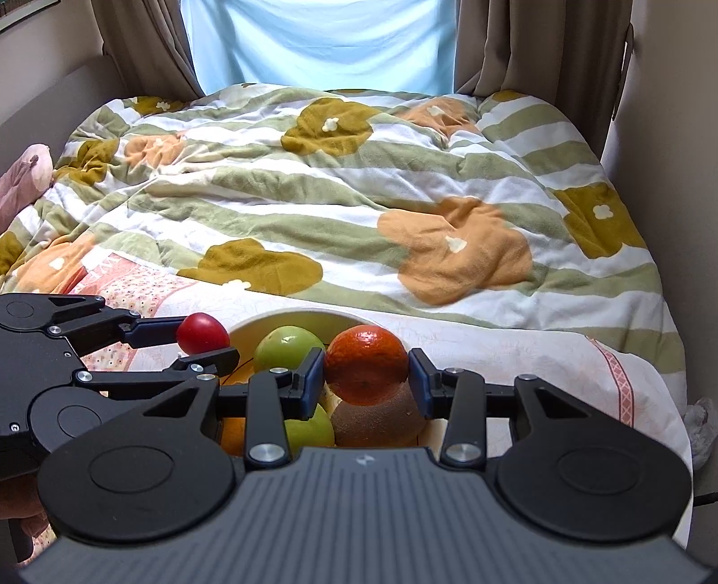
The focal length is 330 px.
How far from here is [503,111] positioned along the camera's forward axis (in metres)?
0.839

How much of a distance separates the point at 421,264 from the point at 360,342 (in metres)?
0.434

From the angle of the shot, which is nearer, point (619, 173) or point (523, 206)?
point (523, 206)

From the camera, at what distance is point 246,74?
4.053ft

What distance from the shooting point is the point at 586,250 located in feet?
1.817

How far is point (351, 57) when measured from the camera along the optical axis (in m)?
1.132

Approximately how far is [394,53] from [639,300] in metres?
1.191

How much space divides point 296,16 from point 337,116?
0.692 meters

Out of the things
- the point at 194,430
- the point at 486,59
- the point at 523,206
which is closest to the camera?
the point at 194,430

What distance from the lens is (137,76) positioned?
1.067m

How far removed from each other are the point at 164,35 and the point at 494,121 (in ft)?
4.389

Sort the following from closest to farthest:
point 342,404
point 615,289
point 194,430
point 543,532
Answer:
point 543,532
point 194,430
point 342,404
point 615,289

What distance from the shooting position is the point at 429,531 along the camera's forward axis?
0.038 m

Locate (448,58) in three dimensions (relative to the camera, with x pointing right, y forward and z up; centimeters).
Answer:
(32.7, 107.2, 85.4)

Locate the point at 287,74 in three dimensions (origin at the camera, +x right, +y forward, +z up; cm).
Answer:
(-32.7, 121.6, 86.7)

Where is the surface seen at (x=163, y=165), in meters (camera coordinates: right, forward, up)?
(-0.583, 0.807, 0.328)

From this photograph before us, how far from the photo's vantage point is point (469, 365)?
0.840ft

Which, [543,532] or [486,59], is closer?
[543,532]

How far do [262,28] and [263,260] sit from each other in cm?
115.0

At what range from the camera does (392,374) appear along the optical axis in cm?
12.7

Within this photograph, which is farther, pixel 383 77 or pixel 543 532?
pixel 383 77

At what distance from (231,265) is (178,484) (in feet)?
1.915

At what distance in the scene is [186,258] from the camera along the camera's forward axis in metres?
0.606
